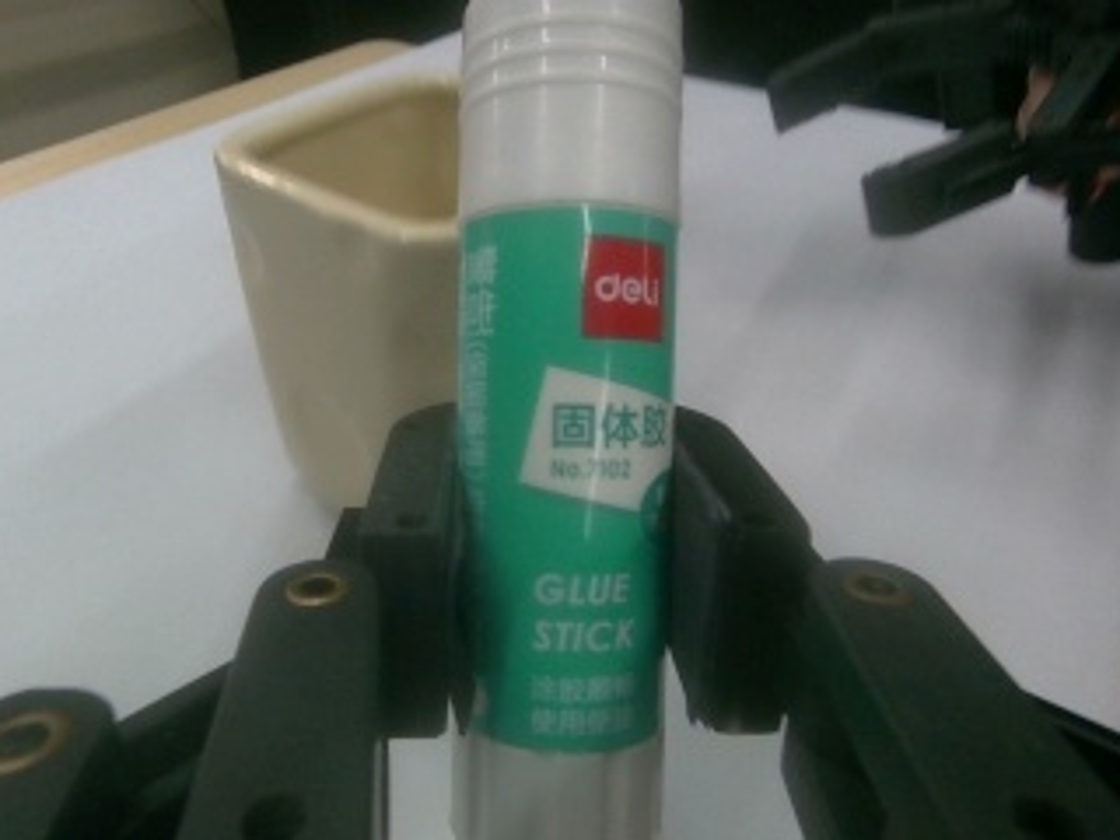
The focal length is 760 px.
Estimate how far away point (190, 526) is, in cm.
22.8
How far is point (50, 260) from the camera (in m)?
0.34
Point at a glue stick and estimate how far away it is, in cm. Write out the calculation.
Pixel: (568, 113)
Edges: (458, 417), (668, 422)
Size in the image = sqrt((668 - 458)^2 + (422 - 417)^2) = 210 px
Actual size ≈ 2.4 cm
Distance from the camera = focal length * actual size / size in the image = 760 * 2.4 / 210 = 8.7 cm
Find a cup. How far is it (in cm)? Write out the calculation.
Pixel: (337, 169)
Edges: (337, 96), (337, 505)
Size in the image = 505 - 96 = 409 px
Actual size ≈ 11.2 cm
Distance from the camera = focal length * actual size / size in the image = 760 * 11.2 / 409 = 20.8 cm
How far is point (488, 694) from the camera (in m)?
0.08
